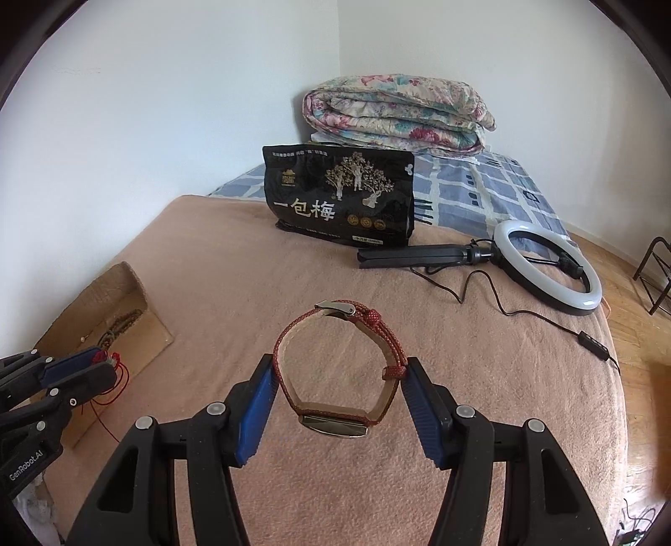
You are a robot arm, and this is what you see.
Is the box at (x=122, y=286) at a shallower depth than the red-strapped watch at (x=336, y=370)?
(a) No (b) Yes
a
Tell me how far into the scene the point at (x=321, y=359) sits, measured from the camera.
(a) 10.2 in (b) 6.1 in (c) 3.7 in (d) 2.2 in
a
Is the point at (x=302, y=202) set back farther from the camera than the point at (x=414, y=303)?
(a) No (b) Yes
b
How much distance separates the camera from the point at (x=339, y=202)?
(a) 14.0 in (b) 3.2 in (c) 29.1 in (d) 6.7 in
a
